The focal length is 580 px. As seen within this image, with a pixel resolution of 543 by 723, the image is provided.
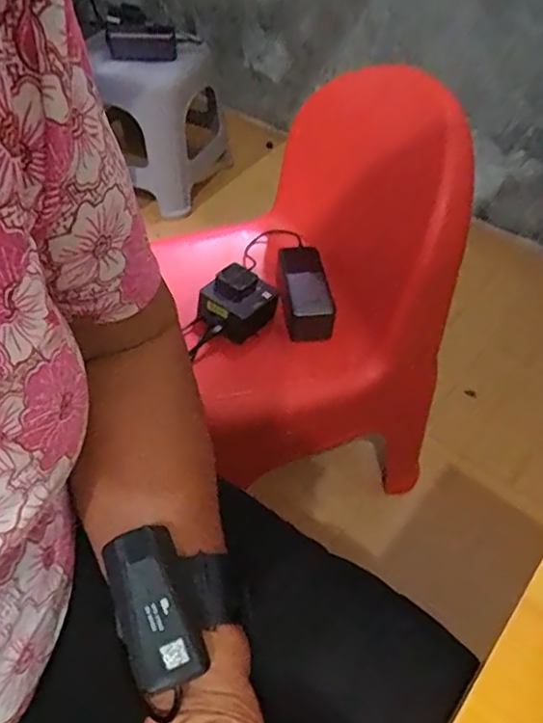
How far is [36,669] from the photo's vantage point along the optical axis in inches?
11.46

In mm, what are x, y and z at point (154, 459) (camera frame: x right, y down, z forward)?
(-65, 54, 325)

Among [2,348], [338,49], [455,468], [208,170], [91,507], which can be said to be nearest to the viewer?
[2,348]

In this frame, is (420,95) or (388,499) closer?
(420,95)

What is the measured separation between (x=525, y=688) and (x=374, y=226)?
516 mm

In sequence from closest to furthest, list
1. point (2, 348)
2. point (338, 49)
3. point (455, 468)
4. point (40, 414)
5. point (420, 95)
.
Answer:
point (2, 348), point (40, 414), point (420, 95), point (455, 468), point (338, 49)

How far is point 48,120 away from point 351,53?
1.21 m

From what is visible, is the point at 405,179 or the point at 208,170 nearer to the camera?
the point at 405,179

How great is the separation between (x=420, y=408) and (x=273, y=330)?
22.9 centimetres

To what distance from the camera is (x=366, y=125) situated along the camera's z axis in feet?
2.29

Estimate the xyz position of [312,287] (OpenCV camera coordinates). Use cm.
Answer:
(5.0, -9.1, 72.1)

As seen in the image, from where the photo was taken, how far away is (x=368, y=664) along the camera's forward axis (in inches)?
13.16

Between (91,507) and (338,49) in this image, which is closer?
(91,507)

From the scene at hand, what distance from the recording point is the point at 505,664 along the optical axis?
12.03 inches

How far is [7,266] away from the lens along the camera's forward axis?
21.3 centimetres

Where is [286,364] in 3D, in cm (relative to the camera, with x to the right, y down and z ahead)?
(1.8, 0.4, 69.9)

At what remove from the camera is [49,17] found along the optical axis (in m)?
0.20

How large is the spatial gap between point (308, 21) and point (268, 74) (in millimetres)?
168

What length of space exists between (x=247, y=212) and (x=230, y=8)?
0.46m

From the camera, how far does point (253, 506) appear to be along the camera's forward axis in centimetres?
39.9

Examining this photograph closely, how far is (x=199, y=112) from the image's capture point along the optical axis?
4.366ft

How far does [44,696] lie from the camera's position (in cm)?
34.5

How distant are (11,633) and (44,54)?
0.810 ft
